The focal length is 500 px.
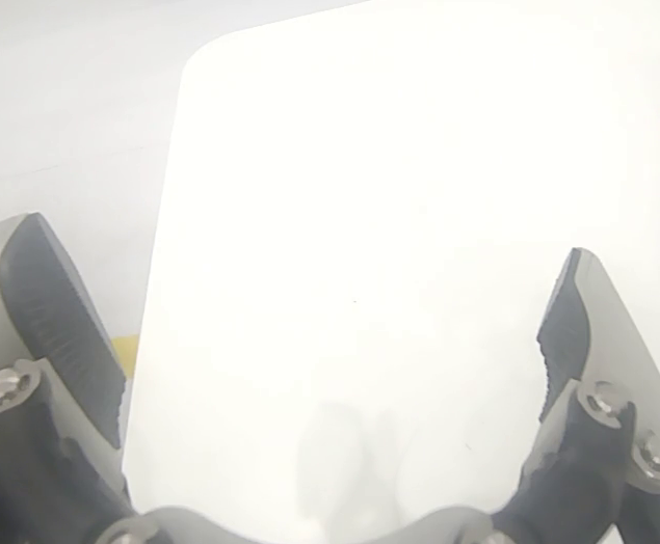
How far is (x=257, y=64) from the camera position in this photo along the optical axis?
41.6cm

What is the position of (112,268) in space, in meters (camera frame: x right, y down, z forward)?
(-0.548, -0.009, 1.246)

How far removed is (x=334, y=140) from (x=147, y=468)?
0.23 meters

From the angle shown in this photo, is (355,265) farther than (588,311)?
Yes

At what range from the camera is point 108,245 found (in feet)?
4.23

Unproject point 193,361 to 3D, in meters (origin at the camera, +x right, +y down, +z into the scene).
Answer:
(-0.075, 0.049, 0.278)

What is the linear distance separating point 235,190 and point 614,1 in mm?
330

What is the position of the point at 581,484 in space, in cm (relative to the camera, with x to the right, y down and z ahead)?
(3.7, 3.1, 7.4)

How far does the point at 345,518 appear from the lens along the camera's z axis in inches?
8.80

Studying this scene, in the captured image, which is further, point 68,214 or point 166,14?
point 166,14

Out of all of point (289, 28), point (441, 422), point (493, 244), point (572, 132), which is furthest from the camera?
point (289, 28)

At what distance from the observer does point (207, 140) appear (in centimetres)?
37.5

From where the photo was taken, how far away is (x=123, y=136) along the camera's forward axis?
1.51m

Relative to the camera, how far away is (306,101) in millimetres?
377

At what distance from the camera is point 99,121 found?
1575 mm

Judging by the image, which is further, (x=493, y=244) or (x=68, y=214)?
(x=68, y=214)

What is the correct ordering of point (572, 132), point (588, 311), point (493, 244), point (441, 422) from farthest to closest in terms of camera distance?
point (572, 132) → point (493, 244) → point (441, 422) → point (588, 311)

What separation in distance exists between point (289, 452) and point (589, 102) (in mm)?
288

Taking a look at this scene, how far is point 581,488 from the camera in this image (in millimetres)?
74

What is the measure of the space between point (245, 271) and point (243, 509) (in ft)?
0.42

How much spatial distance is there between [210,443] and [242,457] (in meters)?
0.02

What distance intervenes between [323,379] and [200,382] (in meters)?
0.07

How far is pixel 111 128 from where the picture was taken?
1.54 m
